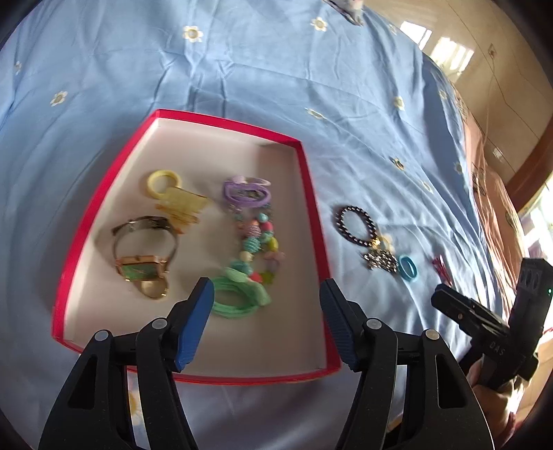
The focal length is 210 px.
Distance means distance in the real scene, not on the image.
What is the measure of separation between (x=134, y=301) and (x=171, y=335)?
93mm

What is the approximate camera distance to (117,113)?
0.854 ft

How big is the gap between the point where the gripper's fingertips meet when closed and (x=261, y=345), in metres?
0.060

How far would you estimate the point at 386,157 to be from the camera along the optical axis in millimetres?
416

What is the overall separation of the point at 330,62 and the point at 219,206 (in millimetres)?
496

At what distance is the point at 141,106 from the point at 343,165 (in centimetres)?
37.2

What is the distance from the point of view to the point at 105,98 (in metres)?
0.268

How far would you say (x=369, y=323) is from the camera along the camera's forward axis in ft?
0.232

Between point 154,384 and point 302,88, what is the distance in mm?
540

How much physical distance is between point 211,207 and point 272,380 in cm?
16.3

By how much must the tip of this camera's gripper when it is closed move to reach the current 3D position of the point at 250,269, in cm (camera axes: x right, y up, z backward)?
(-1.4, -0.1, -4.7)

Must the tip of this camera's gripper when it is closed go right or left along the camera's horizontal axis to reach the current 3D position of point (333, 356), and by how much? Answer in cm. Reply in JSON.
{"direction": "right", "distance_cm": 5.3}

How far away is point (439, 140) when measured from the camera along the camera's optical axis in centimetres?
51.3

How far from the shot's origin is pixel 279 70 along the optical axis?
0.396 m

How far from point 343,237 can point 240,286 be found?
0.459 ft

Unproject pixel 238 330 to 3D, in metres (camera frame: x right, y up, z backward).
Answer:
(-0.021, -0.080, -0.150)

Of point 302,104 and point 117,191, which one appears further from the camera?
point 302,104

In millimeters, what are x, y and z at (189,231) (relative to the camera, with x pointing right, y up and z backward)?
(-69, -4, -184)

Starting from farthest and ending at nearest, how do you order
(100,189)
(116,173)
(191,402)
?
(116,173) > (100,189) > (191,402)

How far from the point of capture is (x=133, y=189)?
186 millimetres

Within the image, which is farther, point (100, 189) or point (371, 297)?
point (371, 297)

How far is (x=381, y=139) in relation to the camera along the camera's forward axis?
0.462m

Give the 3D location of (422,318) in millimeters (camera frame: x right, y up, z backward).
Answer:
(188, -110, -188)

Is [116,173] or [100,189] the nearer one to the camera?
[100,189]

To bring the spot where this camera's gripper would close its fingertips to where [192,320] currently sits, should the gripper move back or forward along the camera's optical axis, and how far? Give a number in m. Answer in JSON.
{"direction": "back", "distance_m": 0.047}

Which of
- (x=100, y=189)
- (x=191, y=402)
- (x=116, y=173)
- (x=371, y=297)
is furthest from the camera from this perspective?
(x=371, y=297)

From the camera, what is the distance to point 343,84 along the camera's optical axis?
43.6 cm
